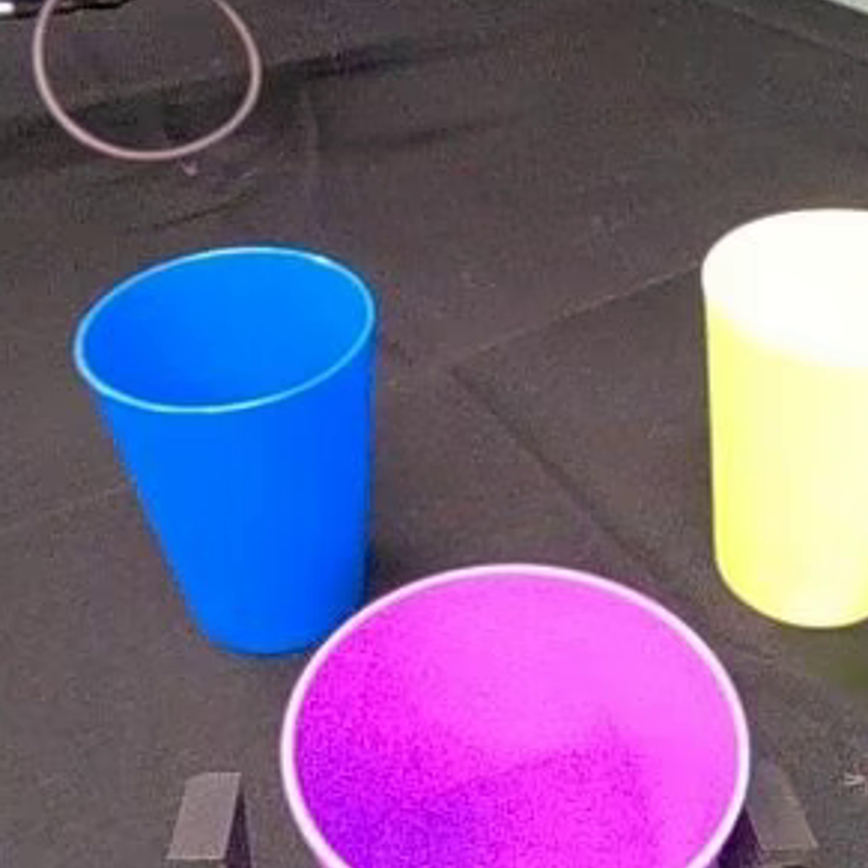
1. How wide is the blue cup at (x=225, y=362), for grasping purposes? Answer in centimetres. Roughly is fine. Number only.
5
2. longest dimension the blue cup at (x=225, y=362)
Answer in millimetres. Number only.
93
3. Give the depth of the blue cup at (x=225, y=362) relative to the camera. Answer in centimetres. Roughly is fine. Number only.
29
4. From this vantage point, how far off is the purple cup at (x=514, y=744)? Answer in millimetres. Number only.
189
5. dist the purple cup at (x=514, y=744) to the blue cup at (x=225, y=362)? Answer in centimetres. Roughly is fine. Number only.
13
